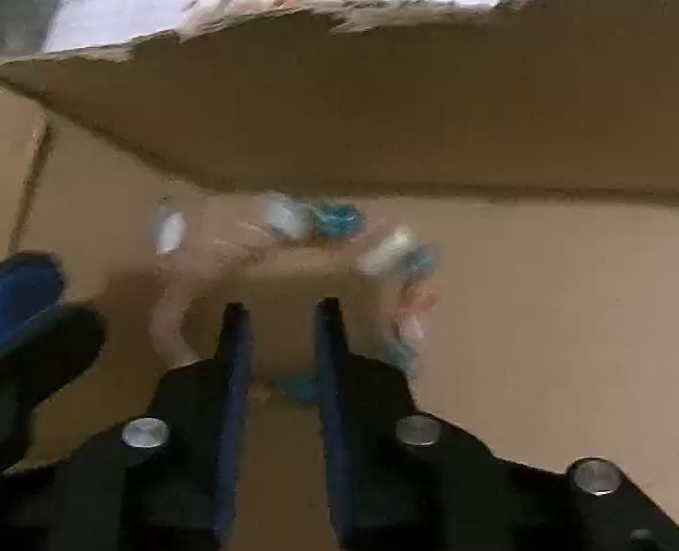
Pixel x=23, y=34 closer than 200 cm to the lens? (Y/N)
Y
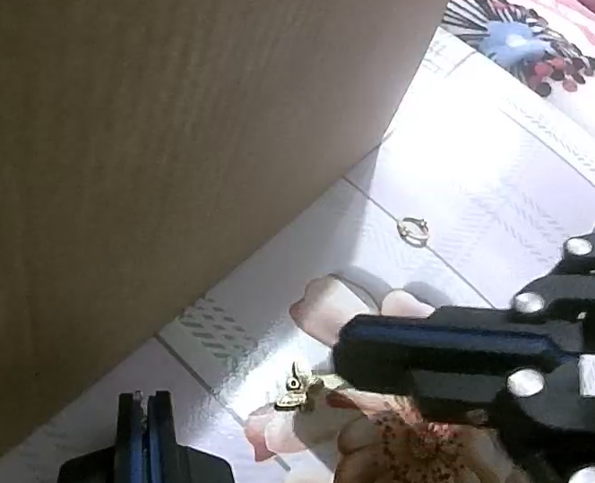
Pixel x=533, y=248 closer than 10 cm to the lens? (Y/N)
N
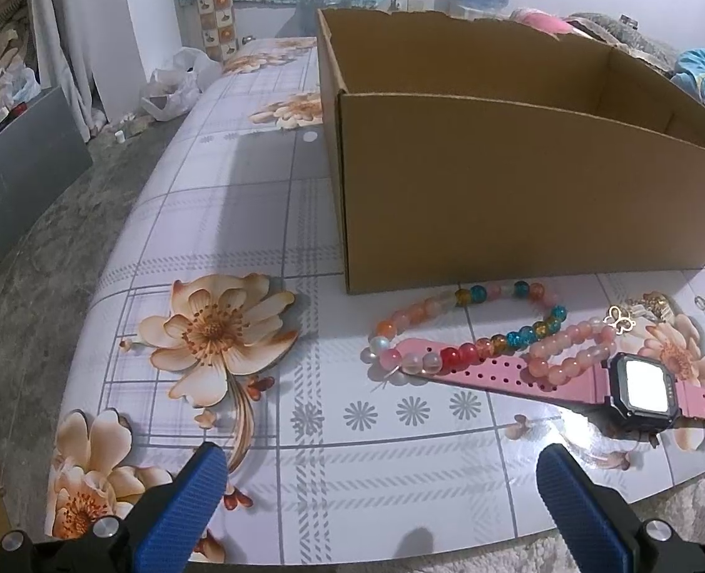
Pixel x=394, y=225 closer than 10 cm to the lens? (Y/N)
N
